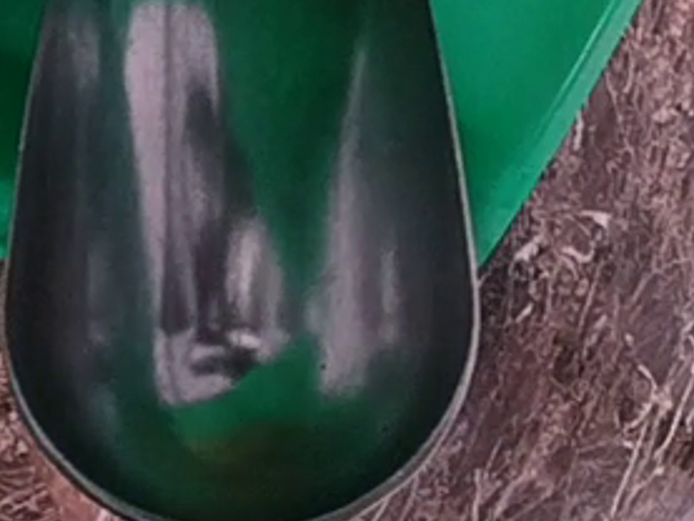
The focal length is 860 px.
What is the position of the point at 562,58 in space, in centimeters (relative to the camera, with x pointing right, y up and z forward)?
(3.6, 3.3, 13.8)

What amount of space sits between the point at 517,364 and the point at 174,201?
10.47 inches

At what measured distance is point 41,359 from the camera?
0.311 ft

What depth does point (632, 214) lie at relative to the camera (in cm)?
35.2

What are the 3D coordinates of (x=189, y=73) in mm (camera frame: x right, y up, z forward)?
(-20, 24, 107)

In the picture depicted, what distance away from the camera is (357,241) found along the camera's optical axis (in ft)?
0.344

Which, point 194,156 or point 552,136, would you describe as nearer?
point 194,156

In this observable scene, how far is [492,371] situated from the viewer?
338mm

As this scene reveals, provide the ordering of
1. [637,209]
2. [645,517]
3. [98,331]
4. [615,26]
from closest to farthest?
[98,331] < [615,26] < [637,209] < [645,517]

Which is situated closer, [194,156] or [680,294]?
[194,156]

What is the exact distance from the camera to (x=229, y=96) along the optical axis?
0.352 ft

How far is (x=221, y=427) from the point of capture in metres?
0.097

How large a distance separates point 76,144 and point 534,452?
1.116 ft

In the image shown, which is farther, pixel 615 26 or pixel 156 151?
pixel 615 26

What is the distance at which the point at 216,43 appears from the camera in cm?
10.9

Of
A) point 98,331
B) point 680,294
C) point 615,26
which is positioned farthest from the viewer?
point 680,294

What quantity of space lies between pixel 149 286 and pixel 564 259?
25.7 cm

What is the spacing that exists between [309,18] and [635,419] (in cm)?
41.2

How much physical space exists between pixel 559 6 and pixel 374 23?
1.70 inches

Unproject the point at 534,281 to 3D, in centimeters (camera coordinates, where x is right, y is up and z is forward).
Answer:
(7.2, -0.9, 32.5)

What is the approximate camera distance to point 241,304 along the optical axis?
0.332 feet

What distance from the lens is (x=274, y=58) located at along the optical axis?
10.9 centimetres

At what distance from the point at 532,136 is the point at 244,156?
0.186ft
